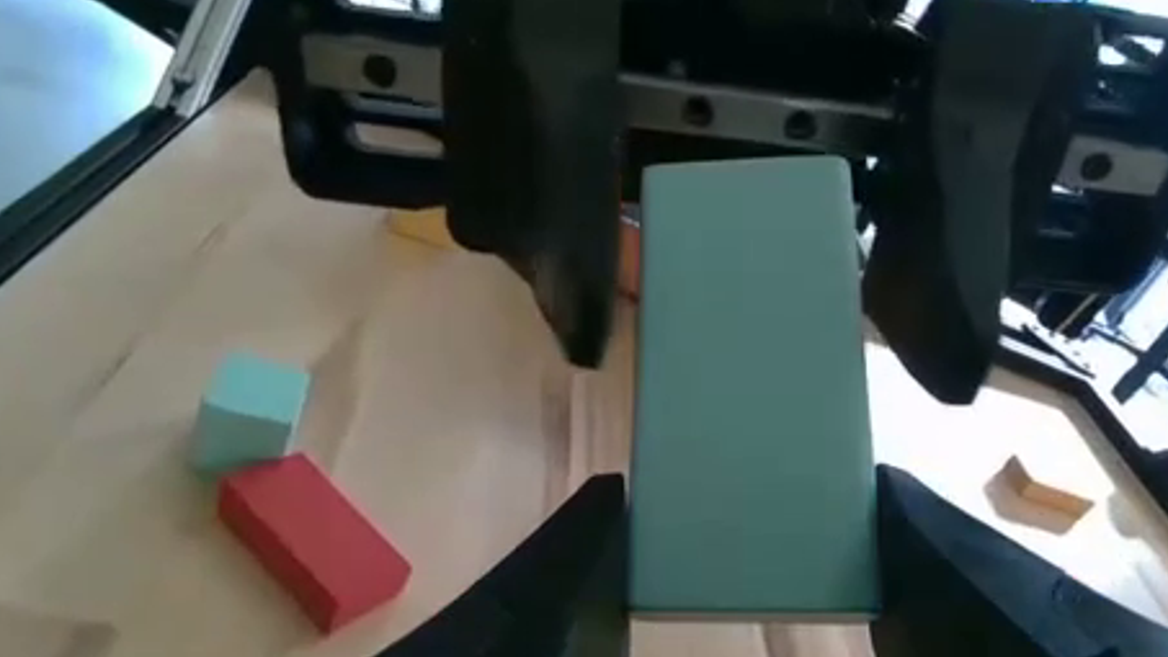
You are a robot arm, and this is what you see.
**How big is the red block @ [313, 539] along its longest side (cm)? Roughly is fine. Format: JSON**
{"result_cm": 6}

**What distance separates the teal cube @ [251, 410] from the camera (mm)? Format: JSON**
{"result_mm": 276}

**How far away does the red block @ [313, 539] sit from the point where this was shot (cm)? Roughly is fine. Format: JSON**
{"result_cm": 27}

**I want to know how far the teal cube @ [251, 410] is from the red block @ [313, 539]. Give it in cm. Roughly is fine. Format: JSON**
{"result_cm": 5}

